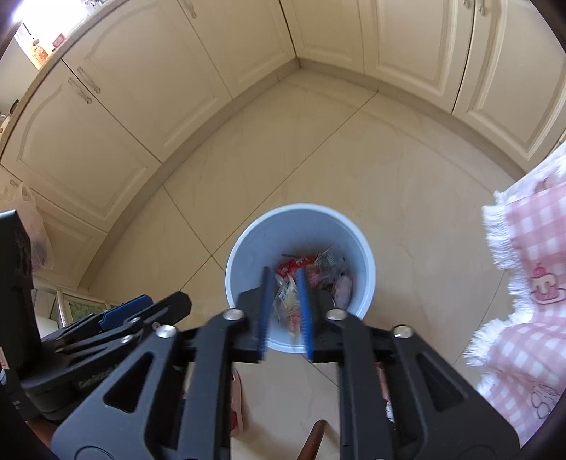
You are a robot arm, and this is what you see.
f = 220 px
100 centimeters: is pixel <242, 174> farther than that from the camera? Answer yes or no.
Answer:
no
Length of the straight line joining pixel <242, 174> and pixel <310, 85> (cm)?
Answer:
approximately 58 centimeters
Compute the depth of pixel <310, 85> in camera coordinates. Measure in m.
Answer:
approximately 0.92 meters
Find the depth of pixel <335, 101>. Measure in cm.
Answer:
approximately 83 centimeters
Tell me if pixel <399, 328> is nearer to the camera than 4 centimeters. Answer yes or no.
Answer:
no
